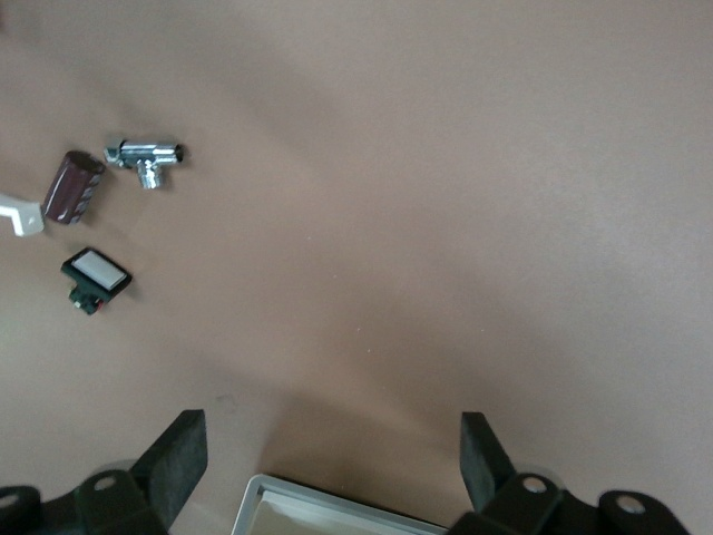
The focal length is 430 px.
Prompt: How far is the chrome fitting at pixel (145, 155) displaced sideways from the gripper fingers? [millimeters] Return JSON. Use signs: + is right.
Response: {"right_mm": -163}

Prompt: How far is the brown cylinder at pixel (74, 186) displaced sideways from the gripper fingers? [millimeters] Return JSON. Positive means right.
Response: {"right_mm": -230}

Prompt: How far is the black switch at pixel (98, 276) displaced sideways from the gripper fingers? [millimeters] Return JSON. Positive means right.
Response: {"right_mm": -229}

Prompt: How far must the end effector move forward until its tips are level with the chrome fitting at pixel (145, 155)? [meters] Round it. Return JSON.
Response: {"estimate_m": 0.19}

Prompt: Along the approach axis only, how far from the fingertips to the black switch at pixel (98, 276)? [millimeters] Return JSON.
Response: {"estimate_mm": 231}

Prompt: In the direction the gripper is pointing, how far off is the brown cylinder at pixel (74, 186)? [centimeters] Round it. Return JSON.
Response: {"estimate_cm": 21}

